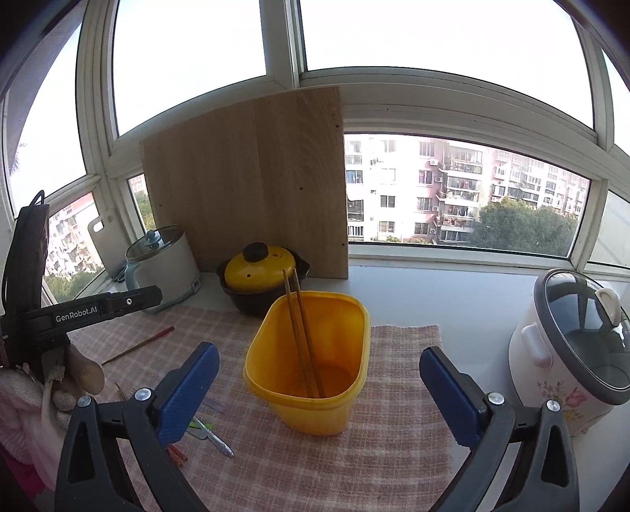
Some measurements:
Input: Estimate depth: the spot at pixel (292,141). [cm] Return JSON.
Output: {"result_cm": 41.7}
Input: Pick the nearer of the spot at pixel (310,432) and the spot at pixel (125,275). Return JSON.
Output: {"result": "spot at pixel (310,432)"}
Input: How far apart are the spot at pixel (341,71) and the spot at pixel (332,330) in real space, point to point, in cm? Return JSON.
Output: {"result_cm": 50.3}
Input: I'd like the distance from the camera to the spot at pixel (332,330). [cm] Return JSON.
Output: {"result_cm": 32.0}
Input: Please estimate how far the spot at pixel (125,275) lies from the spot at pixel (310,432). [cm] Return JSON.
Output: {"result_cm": 48.4}
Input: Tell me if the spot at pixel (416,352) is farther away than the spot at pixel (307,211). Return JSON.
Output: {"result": false}
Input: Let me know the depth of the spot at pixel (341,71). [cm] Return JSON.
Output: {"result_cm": 37.4}
